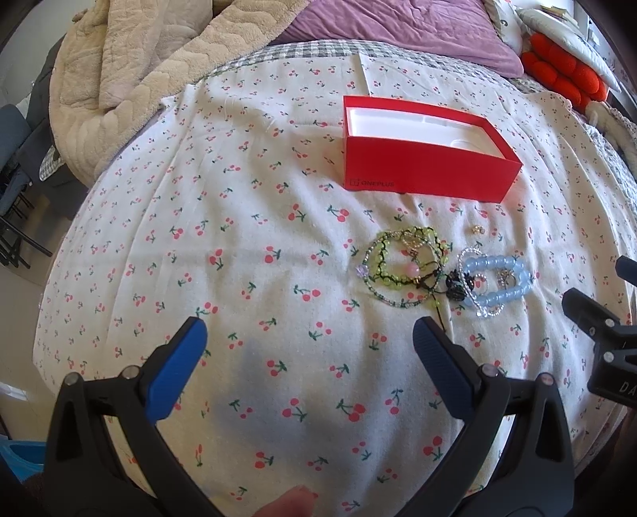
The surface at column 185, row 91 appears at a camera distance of 0.35 m.
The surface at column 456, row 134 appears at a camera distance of 0.21 m.
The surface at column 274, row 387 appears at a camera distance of 0.14 m.
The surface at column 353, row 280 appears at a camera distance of 0.17 m.
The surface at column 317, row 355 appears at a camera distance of 0.15 m.
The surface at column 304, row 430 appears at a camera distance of 0.12 m.
